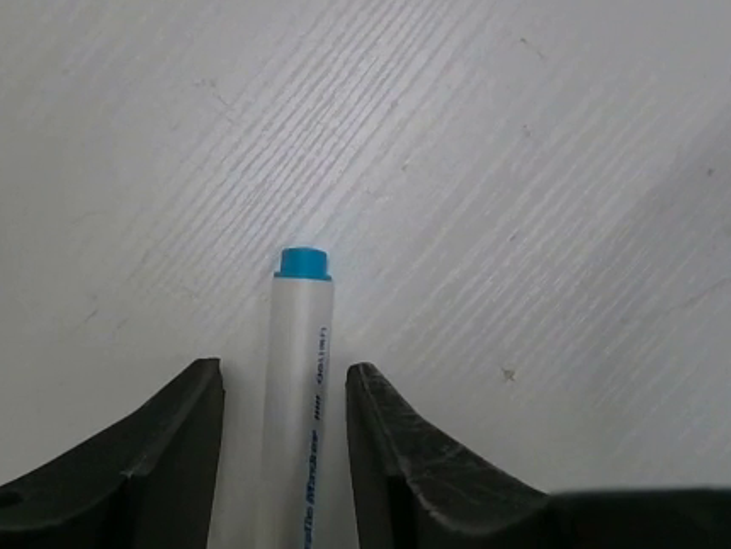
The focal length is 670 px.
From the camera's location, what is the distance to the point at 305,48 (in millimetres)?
152

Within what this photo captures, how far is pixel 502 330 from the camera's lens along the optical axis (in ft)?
0.494

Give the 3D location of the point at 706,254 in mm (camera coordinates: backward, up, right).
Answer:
(-153, 4, 75)

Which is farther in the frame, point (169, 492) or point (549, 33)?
point (549, 33)

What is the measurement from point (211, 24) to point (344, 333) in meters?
0.077

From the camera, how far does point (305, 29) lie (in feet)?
0.500

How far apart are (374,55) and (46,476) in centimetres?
11.3

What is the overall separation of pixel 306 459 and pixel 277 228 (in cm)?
5.1

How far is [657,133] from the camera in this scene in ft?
0.505

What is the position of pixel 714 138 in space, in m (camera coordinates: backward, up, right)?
(-0.154, 0.030, 0.077)

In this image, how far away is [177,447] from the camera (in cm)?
9.9

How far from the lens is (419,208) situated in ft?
0.496

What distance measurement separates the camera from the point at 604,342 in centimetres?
15.1

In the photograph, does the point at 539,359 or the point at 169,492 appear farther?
the point at 539,359

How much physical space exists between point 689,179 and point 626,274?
0.083ft

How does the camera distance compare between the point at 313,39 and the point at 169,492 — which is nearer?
the point at 169,492

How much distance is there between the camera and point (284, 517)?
139 millimetres

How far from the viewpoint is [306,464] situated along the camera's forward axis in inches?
5.54

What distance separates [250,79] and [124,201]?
0.131ft

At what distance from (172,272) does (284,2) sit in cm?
6.7

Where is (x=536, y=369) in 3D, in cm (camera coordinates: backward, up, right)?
(-15.0, -2.1, 3.8)
